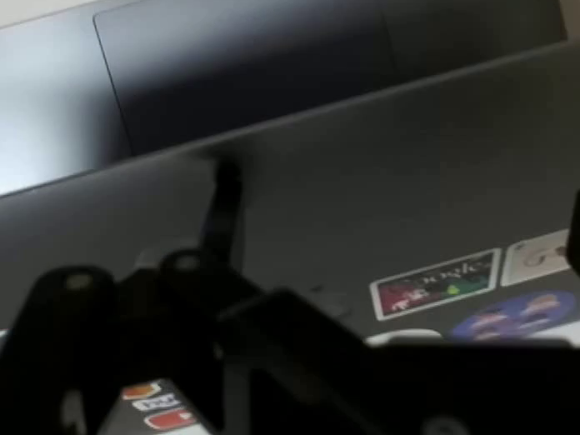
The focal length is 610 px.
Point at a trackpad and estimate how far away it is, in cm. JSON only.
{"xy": [254, 46], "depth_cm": 30.1}
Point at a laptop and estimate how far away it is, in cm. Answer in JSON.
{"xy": [395, 2], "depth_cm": 30.1}
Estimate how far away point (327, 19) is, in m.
0.301
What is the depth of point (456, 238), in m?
0.196
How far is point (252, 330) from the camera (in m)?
0.089
